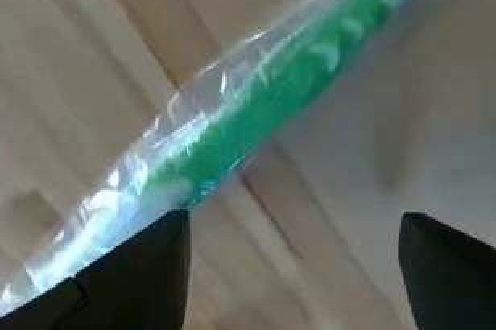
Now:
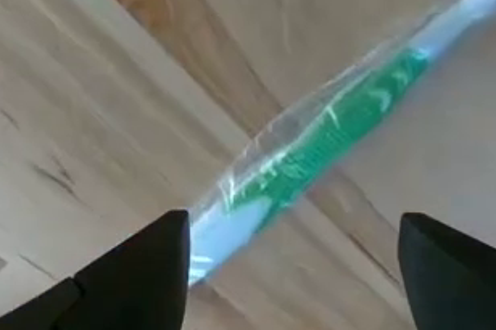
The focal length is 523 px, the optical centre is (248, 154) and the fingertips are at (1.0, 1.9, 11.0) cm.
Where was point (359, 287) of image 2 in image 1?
[244, 242]
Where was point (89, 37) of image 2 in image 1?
out of view
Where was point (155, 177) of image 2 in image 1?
out of view
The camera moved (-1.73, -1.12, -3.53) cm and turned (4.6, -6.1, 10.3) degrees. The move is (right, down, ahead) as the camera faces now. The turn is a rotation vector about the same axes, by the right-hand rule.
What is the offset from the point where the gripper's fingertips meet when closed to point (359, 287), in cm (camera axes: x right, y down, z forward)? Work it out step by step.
Same point in image 1: (244, 242)
Lens distortion: small
Without the rotation = (244, 242) rotated by (-4.6, 6.1, -10.3) degrees = (320, 281)
Disparity in x = 320 - 359 = -39 px
Pixels from centre = 320 - 248 = 72 px
Depth = (focal length * move right - pixels from centre * move ahead) / disparity = (523 * (-1.73) - 72 * (-3.53)) / (-39) = (-904.79 - (-254.16)) / (-39) = -650.63 / (-39) = 16.7 cm
Right of the camera = (x - centre x) * depth / focal length = (359 - 248) * 16.7 / 523 = 3.5 cm
Down from the camera = (y - centre y) * depth / focal length = (287 - 154) * 16.7 / 523 = 4.2 cm
From the fingertips = (right, down, depth) - fingertips = (3.5, 4.2, 16.7) - (1.0, 1.9, 11.0) = (2.5, 2.3, 5.7) cm
Between the fingers? no
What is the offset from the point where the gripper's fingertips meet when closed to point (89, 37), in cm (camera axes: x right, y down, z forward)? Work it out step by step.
Same point in image 1: out of view, so can't triangulate
Depth ≈ 12.3 cm
Right of the camera = (x - centre x) * depth / focal length = (89 - 248) * 12.3 / 523 = -3.7 cm
Down from the camera = (y - centre y) * depth / focal length = (37 - 154) * 12.3 / 523 = -2.8 cm
From the fingertips = (right, down, depth) - fingertips = (-3.7, -2.8, 12.3) - (1.0, 1.9, 11.0) = (-4.7, -4.7, 1.3) cm
Between the fingers? no
